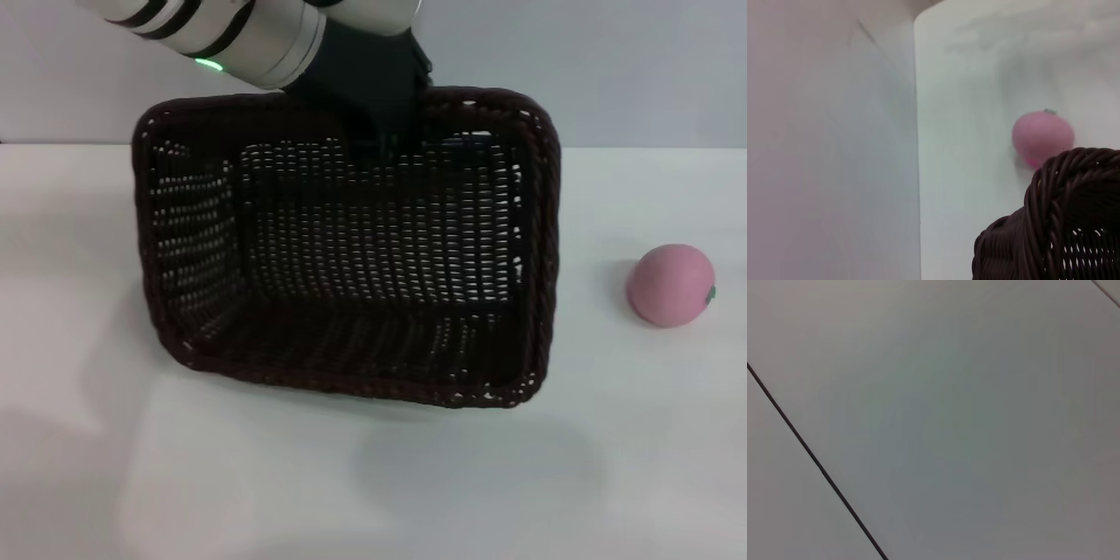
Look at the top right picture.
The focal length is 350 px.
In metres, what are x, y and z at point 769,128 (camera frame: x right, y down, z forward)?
(-0.127, -0.011, 0.284)

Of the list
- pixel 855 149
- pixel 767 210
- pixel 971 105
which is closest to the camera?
pixel 767 210

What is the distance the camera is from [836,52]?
414 mm

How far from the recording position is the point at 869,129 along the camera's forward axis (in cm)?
42.3

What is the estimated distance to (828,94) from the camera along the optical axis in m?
0.371

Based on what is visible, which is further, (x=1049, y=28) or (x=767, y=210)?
(x=1049, y=28)

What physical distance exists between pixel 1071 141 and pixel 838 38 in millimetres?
291

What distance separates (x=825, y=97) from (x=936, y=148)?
0.196 metres

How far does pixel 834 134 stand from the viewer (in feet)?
1.178

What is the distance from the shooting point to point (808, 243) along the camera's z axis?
28.3 centimetres

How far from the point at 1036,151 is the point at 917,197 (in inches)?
6.91

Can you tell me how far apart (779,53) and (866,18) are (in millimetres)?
215

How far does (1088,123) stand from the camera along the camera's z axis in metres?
0.420

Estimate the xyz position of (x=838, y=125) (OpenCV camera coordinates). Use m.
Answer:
(-0.095, -0.016, 0.369)

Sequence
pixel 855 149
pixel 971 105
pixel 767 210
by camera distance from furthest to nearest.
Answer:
pixel 971 105 > pixel 855 149 > pixel 767 210

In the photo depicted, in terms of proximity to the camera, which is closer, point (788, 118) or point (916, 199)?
point (788, 118)

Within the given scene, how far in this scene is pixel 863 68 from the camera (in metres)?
0.460

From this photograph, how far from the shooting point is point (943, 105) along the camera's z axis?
1.806ft

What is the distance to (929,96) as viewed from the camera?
57.7 cm

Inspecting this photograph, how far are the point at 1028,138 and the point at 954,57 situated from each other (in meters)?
0.265

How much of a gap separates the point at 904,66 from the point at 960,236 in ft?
0.977

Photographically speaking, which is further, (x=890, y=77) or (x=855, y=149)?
(x=890, y=77)

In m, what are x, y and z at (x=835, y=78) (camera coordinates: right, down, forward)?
(-0.104, -0.070, 0.393)
